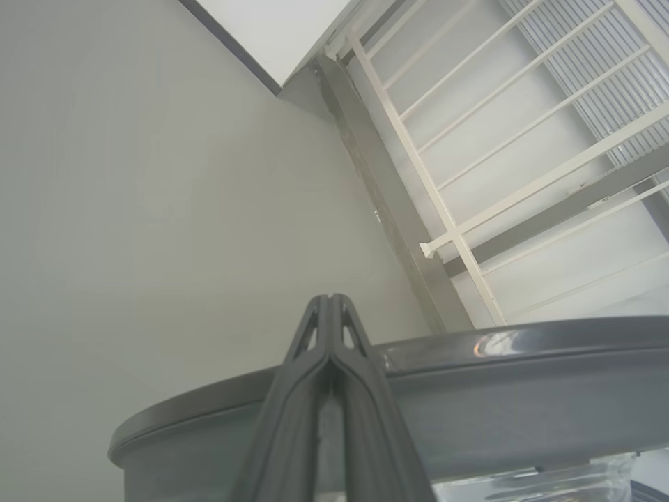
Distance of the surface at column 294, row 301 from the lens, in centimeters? About 79.9 cm
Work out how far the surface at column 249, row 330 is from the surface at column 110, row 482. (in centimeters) About 31.4 cm
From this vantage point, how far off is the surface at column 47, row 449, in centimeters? About 43.0 cm
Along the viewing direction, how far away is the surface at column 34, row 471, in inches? About 16.3 in
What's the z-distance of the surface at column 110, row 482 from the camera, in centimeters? About 45.8 cm
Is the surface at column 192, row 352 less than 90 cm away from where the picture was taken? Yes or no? Yes
